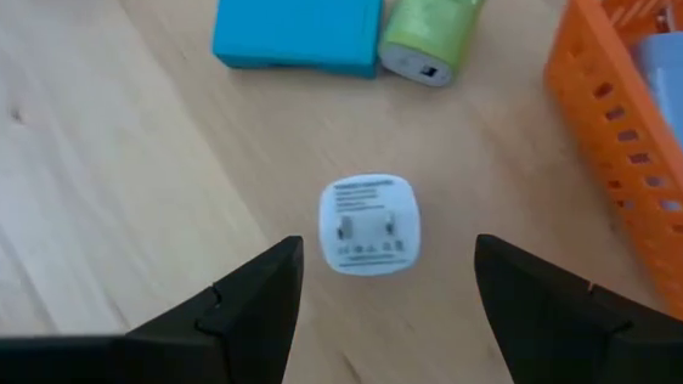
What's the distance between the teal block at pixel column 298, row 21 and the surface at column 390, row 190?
0.075 m
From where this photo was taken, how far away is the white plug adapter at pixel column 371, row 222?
0.117 m
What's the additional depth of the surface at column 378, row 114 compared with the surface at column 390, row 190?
0.037 m
